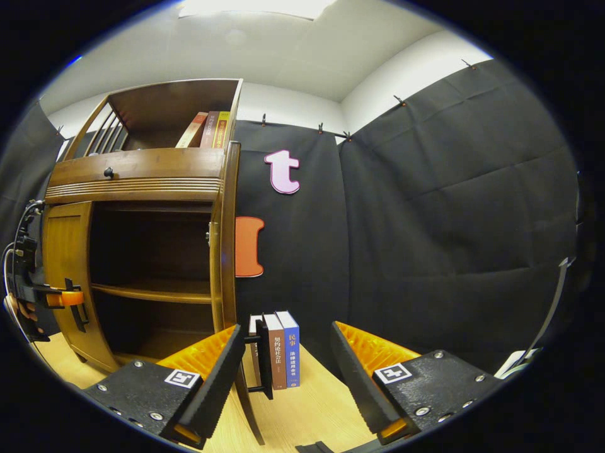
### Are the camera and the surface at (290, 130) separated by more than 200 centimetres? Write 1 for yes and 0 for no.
0

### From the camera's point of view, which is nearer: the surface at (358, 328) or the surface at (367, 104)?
the surface at (358, 328)

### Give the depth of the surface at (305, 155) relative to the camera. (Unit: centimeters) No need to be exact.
about 116 centimetres

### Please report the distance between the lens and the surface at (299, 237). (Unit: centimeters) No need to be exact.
about 102 centimetres

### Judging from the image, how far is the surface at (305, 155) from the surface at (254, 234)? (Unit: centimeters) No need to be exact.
about 63 centimetres

